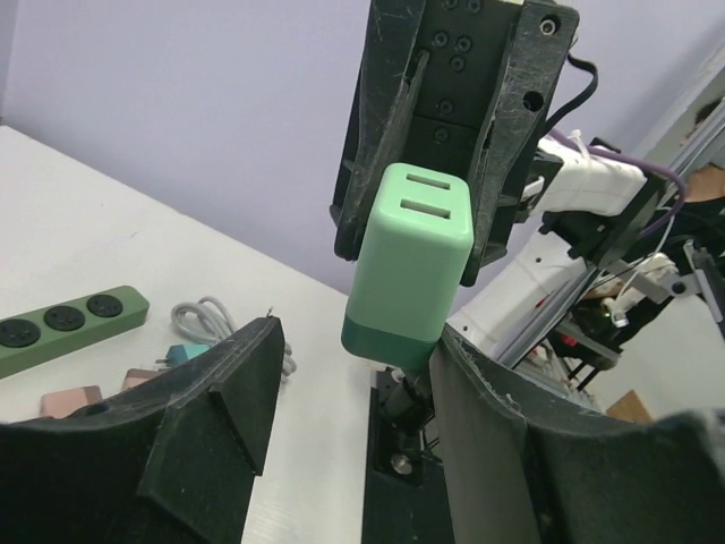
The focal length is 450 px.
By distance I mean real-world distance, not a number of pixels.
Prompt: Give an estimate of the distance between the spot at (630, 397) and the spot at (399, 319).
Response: Approximately 299.4 centimeters.

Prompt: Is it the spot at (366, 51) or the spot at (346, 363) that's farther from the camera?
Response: The spot at (346, 363).

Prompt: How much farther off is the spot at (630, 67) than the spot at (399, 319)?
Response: Approximately 61.1 centimeters.

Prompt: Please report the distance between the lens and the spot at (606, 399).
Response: Approximately 271.1 centimeters.

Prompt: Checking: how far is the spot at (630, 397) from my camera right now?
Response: Approximately 258.5 centimeters.

